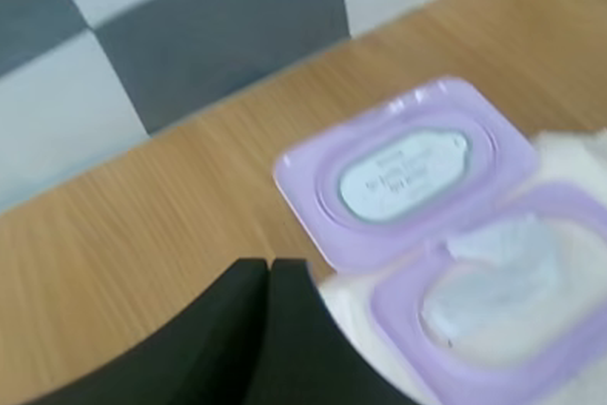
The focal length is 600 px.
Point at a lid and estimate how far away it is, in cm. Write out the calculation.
Location: (378, 184)
Endpoints: (305, 228), (496, 113)
Span in the image = √((496 − 305)² + (228 − 113)²) = 223 px
Physical span ≈ 10.4 cm
Distance from the camera = focal length × physical span / span in the image = 600 × 10.4 / 223 = 28.0 cm
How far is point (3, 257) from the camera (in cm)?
35.0
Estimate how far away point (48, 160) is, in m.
0.363
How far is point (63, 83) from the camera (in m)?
0.338
